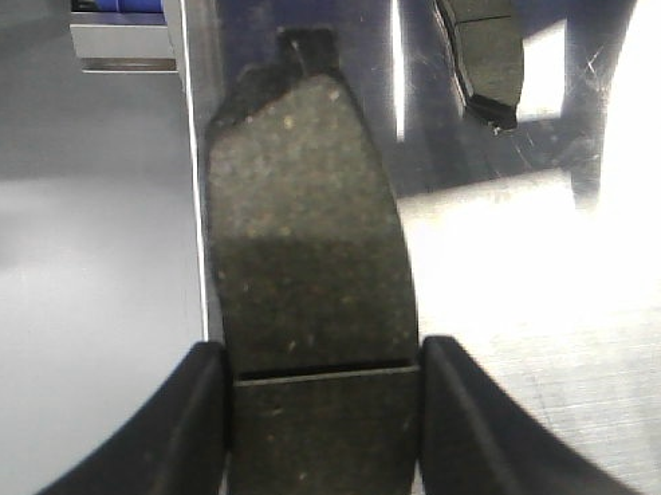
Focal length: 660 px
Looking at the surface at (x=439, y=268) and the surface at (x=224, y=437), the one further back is the surface at (x=439, y=268).
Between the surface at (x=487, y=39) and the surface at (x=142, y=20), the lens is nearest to the surface at (x=487, y=39).
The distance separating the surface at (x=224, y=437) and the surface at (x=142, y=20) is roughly 87.3 cm.
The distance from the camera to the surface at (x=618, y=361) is 30.7 cm.
